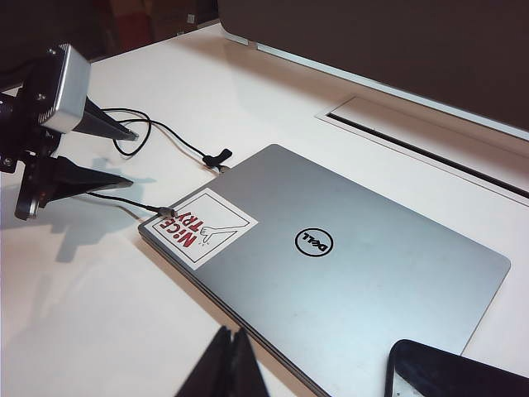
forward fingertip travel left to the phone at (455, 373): 113 mm
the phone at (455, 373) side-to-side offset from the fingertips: right: 146 mm
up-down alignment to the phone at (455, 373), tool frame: down: 179 mm
